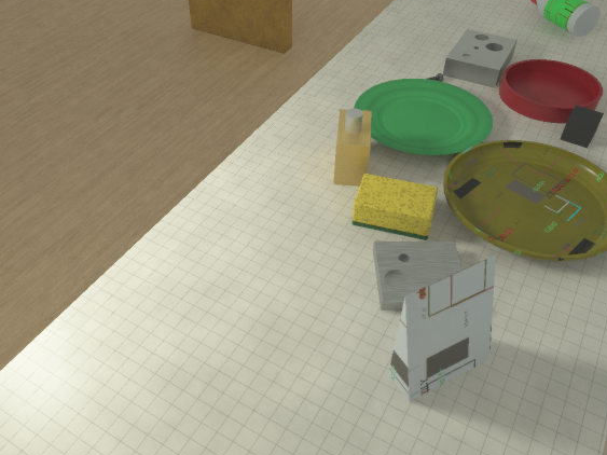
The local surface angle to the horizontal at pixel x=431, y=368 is 75°.
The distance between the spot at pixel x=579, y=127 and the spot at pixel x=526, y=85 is 6 inches.
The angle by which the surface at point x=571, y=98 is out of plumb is 90°.
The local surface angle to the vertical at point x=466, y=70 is 0°.
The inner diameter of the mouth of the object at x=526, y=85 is 5 inches.
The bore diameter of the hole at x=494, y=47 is 1 inch.
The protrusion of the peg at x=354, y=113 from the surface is 1 inch.
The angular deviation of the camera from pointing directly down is 45°.
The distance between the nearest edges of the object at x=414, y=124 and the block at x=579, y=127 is 4 inches.
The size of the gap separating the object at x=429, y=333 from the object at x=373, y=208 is 5 inches.
